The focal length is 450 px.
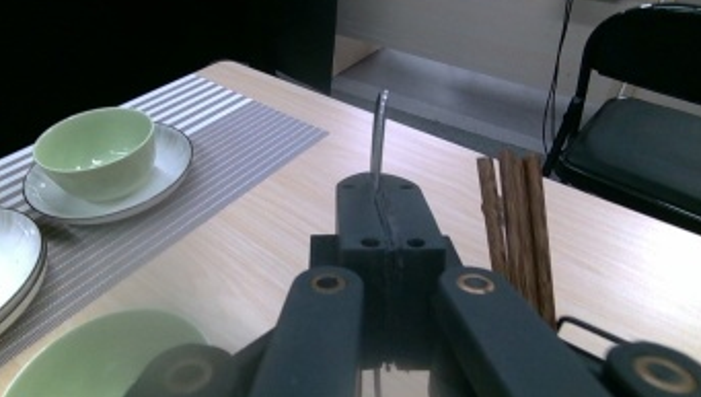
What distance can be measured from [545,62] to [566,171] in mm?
700

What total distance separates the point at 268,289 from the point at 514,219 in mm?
256

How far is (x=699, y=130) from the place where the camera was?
3.396 feet

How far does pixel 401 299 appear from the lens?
0.268 feet

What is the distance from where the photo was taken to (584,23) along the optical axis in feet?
4.53

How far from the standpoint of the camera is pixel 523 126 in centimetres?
178.2

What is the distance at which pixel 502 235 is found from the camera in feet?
0.68

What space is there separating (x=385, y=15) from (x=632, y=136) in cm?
107.5

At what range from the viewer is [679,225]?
0.88 m

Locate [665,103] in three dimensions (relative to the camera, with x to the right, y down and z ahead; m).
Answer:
(0.932, -0.282, 1.341)

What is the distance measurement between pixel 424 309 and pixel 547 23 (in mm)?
1599

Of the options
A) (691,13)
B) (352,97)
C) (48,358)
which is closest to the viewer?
(48,358)

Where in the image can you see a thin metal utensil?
(379, 130)

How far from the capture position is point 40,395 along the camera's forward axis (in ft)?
0.86

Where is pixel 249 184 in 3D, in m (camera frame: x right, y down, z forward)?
(-0.119, -0.017, 0.521)

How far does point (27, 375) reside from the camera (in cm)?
25.7

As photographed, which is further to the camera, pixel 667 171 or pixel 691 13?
pixel 667 171

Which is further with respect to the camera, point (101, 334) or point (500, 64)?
point (500, 64)
